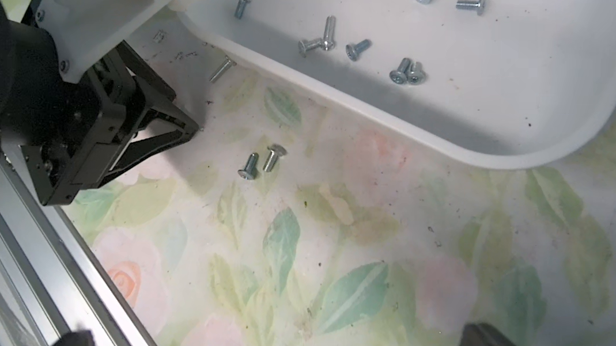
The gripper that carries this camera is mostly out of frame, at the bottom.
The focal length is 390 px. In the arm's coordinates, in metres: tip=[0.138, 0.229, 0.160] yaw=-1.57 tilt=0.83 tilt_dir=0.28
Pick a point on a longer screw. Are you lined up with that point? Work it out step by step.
Longer screw: at (397, 74)
Where the gripper would land, going straight down: (340, 294)
Gap right in the image: about 0.045 m
Gap up in the image: about 0.126 m
Image right, in the arm's axes = (cos(yaw), sin(yaw)) = (cos(-1.57), sin(-1.57)) = (0.001, -1.000)
Image up, in the arm's axes = (-sin(yaw), cos(yaw)) = (1.000, 0.001)
Move = gap right * image right + gap up * image up = 0.045 * (0.001, -1.000) + 0.126 * (1.000, 0.001) = (0.126, -0.045) m
New position = tip + move = (0.138, 0.229) + (0.126, -0.045) = (0.264, 0.184) m
Distance to move = sqrt(0.126^2 + (-0.045)^2) = 0.134 m
Lined up (within 0.02 m)? 0.134 >= 0.02, so no
